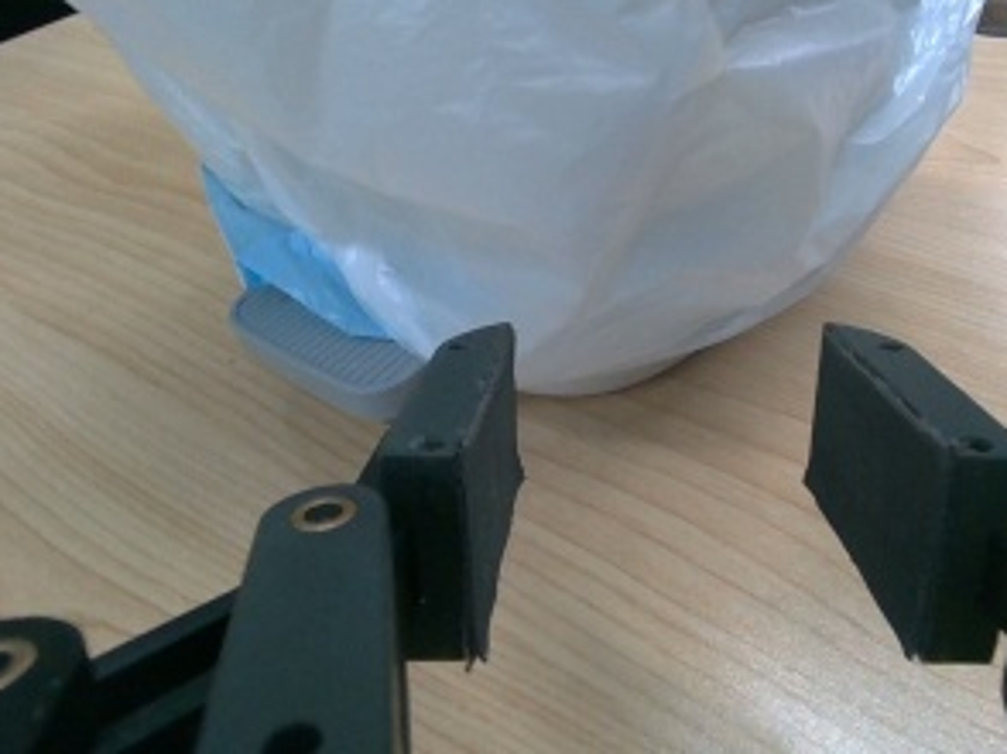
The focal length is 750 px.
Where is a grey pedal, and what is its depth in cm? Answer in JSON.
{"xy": [330, 351], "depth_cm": 19.1}
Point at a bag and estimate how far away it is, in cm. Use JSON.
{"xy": [563, 121], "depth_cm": 12.5}
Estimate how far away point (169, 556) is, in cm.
18.3
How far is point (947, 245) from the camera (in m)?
0.238
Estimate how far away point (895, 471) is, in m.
0.080
